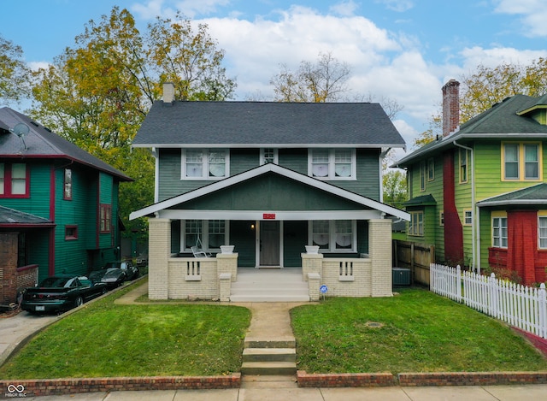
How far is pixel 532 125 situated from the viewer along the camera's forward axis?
18.1 metres

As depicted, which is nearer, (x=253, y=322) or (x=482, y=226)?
(x=253, y=322)

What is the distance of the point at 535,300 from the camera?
967 cm

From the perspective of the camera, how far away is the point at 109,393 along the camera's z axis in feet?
26.1

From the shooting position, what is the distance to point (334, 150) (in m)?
18.1

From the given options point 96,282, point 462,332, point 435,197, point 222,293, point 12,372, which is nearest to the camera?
point 12,372

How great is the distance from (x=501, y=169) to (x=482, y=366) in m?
11.8

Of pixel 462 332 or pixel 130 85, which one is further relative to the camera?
pixel 130 85

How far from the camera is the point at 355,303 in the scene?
44.0 ft

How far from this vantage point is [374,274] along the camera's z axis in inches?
579

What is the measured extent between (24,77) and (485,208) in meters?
37.5

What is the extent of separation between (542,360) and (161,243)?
37.5ft

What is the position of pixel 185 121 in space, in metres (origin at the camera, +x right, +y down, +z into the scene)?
(-4.18, -3.75, 19.67)

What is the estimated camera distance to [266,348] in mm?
9453

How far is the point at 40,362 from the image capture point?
349 inches

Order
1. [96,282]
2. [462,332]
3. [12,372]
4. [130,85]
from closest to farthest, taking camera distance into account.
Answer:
[12,372] → [462,332] → [96,282] → [130,85]

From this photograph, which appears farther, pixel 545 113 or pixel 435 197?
pixel 435 197

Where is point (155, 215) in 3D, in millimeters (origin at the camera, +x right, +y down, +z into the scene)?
(-4192, 549, 14695)

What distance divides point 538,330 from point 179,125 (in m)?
15.7

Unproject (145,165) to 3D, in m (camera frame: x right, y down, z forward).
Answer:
(-9.69, -2.66, 31.25)

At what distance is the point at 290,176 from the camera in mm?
14922

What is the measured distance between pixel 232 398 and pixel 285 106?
16637 mm

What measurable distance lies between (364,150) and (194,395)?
1309 centimetres
